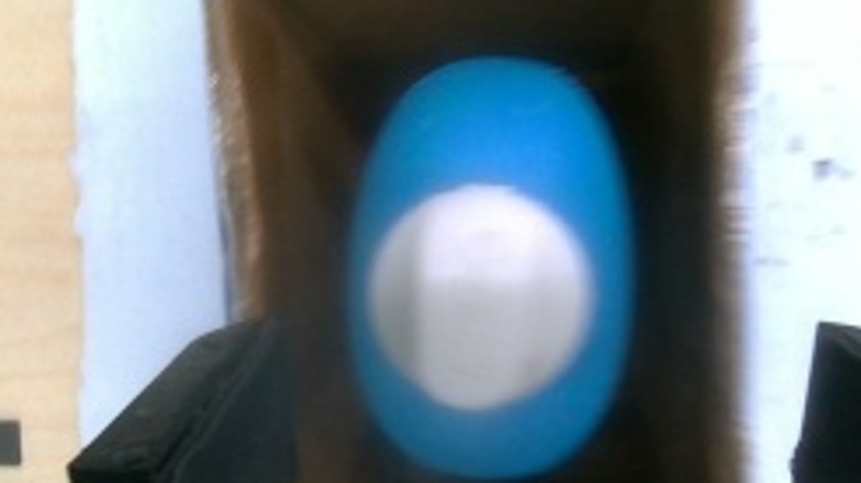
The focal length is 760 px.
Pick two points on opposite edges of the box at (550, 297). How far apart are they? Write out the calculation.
Real span ≈ 9.6 cm
Edge pixels: (239, 297), (736, 297)
Span in pixels = 736 - 239 = 497 px
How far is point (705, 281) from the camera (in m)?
0.151
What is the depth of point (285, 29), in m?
0.174
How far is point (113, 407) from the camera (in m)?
0.337
